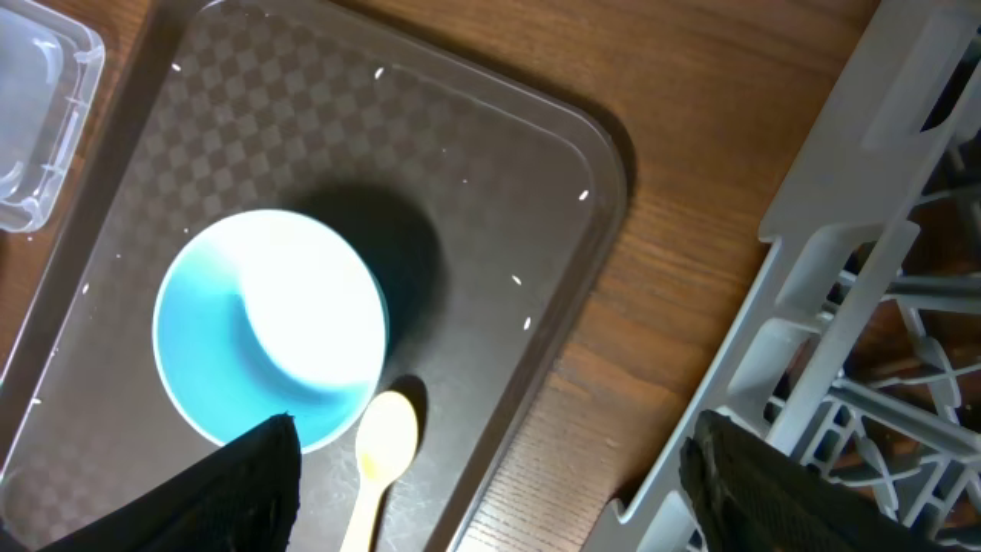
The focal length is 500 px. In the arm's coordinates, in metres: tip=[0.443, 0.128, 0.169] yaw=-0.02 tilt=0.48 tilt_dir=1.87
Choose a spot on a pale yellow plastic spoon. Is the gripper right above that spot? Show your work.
Pale yellow plastic spoon: at (387, 442)
Where the gripper would land: (540, 348)
Gap right in the image ≈ -0.083 m
Gap up in the image ≈ -0.053 m
Image right, in the arm's axes = (cos(yaw), sin(yaw)) = (cos(-0.02), sin(-0.02)) = (1.000, -0.020)
Image up, in the arm's axes = (-sin(yaw), cos(yaw)) = (0.020, 1.000)
Move = gap right × image right + gap up × image up = -0.083 × (1.000, -0.020) + (-0.053) × (0.020, 1.000) = (-0.084, -0.051) m
Target = tip + move = (0.443, 0.128) + (-0.084, -0.051) = (0.359, 0.077) m
Distance to move = √((-0.084)² + (-0.051)²) = 0.098 m
Lined up (within 0.02 m)? 0.098 ≥ 0.02, so no
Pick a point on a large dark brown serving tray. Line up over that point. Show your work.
Large dark brown serving tray: at (287, 108)
Where the gripper would land: (540, 348)
Gap right in the image ≈ -0.148 m
Gap up in the image ≈ 0.138 m
Image right, in the arm's axes = (cos(yaw), sin(yaw)) = (cos(-0.02), sin(-0.02)) = (1.000, -0.020)
Image up, in the arm's axes = (-sin(yaw), cos(yaw)) = (0.020, 1.000)
Move = gap right × image right + gap up × image up = -0.148 × (1.000, -0.020) + 0.138 × (0.020, 1.000) = (-0.145, 0.141) m
Target = tip + move = (0.443, 0.128) + (-0.145, 0.141) = (0.298, 0.269) m
Distance to move = √((-0.145)² + 0.141²) = 0.202 m
Lined up before the move (within 0.02 m)? 0.202 ≥ 0.02, so no
